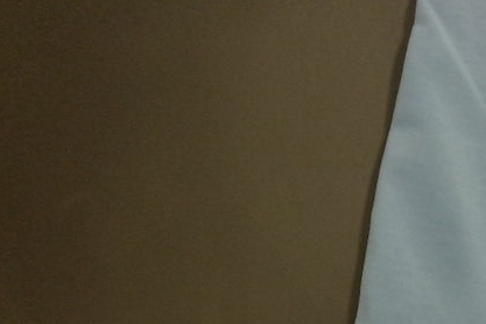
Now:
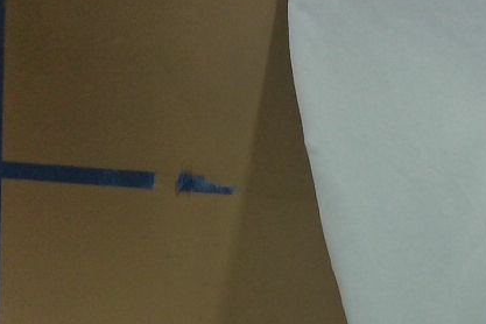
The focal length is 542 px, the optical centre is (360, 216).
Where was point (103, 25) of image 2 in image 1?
[59, 163]
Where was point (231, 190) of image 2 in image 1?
out of view
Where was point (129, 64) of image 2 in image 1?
[92, 243]
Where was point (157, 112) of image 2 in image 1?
out of view
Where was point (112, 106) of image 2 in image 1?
[42, 316]
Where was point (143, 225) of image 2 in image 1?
out of view
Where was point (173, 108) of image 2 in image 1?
out of view
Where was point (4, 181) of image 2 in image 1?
out of view
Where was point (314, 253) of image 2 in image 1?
out of view
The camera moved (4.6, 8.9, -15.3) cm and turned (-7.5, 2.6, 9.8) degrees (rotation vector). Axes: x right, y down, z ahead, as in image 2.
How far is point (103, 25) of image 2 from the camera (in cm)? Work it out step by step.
Match in image 1: (59, 163)
Lens distortion: small
Corrected for the turn = (59, 163) rotated by (7.5, -2.6, -9.8) degrees = (10, 145)
Parallax in y = 145 - 25 = 120 px
Pixels from centre = 145 - 216 = -71 px
Depth = (focal length · move down - pixels from centre · move ahead) / parallax = (542 · 8.9 - (-71) · (-15.3)) / 120 = (4823.8 - 1086.3) / 120 = 3737.5 / 120 = 31.1 cm
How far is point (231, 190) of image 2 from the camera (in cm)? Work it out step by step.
Match in image 1: out of view, so can't triangulate
Depth by eye ≈ 32.4 cm
